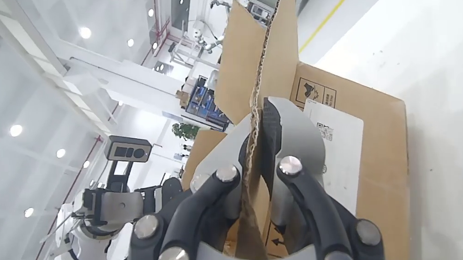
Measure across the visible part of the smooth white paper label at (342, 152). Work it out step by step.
Actual size ≈ 9.5 cm
Edge pixels: (331, 107), (356, 209)
Size in pixels = √((356 − 331)² + (209 − 107)²) = 105 px
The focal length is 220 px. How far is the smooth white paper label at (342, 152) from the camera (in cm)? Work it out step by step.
Distance from the camera = focal length × actual size / size in pixels = 220 × 9.5 / 105 = 19.9 cm
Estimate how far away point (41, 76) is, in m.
3.84
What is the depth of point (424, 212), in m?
0.24
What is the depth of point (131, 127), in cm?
617.0
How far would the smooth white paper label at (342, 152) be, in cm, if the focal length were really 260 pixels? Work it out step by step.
Distance from the camera = focal length × actual size / size in pixels = 260 × 9.5 / 105 = 23.5 cm
